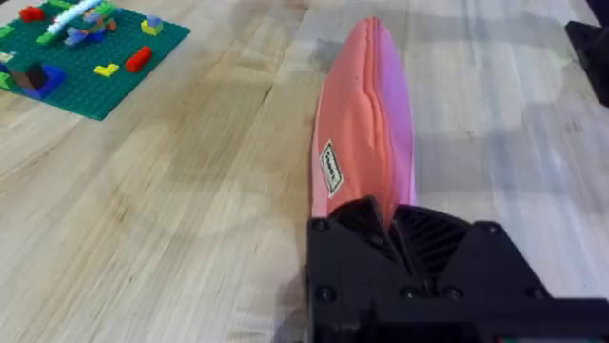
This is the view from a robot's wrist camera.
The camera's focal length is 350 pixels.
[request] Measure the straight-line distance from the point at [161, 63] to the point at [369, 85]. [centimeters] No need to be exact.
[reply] 25
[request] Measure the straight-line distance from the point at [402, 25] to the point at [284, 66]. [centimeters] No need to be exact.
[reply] 20
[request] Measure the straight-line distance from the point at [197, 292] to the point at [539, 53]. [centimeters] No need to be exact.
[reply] 52
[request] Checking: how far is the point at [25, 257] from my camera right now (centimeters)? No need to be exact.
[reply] 23
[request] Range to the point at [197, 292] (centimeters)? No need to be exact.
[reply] 23
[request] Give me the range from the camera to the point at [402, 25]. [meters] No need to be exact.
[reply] 0.47
